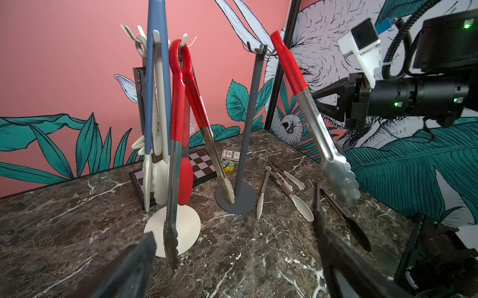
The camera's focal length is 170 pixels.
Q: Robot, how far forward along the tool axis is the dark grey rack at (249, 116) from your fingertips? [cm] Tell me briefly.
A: Roughly 33.3 cm.
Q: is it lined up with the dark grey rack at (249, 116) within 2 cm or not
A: no
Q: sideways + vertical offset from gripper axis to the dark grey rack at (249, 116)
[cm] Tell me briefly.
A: Go 3.6 cm to the right and 3.9 cm down.
